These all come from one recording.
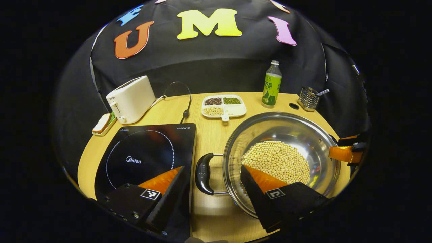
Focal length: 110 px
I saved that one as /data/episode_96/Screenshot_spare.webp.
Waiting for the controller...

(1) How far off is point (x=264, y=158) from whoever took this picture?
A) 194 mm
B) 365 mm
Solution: A)
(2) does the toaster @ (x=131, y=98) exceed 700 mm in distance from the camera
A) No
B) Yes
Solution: A)
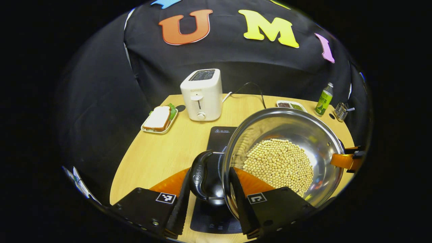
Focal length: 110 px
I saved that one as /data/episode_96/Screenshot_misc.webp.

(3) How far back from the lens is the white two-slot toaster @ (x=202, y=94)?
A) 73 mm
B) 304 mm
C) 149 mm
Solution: B)
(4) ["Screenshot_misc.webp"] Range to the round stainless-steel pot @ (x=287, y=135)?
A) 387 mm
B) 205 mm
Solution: B)
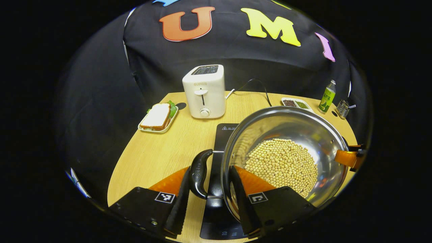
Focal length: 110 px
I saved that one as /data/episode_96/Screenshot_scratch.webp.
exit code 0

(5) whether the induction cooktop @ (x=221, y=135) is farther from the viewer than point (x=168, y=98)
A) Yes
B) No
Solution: B)
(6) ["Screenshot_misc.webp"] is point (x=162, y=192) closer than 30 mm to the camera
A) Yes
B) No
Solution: B)
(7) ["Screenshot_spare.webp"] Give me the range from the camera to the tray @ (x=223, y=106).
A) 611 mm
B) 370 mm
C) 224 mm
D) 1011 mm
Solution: B)
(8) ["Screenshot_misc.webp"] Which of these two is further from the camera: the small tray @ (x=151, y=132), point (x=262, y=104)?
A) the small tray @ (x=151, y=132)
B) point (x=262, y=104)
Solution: B)
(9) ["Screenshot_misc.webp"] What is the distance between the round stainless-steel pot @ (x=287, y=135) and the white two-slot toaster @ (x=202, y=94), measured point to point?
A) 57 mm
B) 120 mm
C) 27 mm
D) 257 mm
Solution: D)
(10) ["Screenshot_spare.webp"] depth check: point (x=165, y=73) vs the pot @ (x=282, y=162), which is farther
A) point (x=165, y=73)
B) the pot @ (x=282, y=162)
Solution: A)
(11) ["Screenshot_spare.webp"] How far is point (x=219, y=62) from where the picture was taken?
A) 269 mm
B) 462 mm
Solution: B)
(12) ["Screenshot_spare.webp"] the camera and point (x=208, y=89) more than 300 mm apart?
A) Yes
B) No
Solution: A)
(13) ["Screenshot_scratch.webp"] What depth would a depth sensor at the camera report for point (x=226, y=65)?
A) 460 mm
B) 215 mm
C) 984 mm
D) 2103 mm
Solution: A)
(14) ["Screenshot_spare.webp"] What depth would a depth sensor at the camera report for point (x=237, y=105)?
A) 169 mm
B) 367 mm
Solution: B)
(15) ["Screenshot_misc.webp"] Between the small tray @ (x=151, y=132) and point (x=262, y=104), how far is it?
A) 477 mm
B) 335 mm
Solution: A)
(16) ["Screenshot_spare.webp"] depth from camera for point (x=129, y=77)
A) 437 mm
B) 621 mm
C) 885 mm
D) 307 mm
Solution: A)
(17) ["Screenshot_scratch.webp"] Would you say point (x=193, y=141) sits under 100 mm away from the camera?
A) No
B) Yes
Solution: A)
